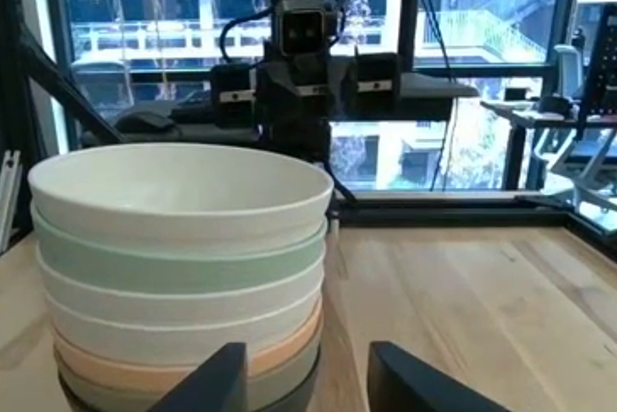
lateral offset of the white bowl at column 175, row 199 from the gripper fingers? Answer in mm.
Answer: Left 65 mm
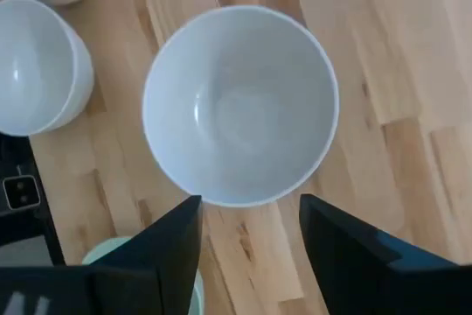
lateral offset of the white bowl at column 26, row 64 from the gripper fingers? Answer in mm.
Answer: Left 271 mm
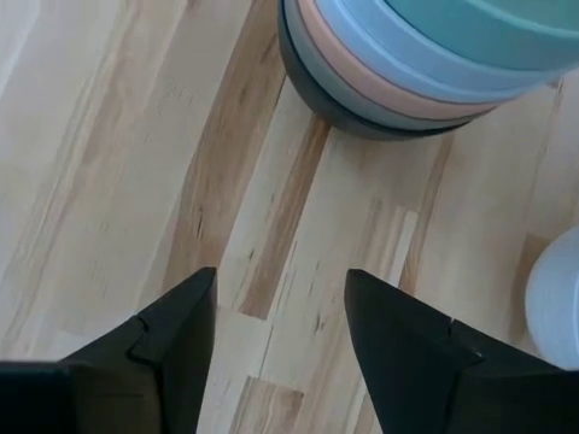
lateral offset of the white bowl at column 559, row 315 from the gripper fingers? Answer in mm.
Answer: Right 184 mm
